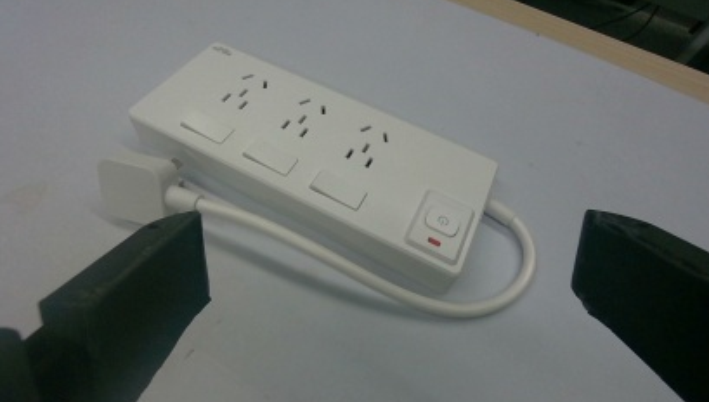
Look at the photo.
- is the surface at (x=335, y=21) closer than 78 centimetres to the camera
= Yes.
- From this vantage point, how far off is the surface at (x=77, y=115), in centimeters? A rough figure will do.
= 25
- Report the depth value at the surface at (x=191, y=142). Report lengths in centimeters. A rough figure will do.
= 21
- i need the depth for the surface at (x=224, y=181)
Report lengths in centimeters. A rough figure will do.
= 22
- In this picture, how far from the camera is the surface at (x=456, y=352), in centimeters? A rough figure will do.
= 19
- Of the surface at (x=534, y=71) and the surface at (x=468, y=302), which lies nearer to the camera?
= surface at (x=468, y=302)
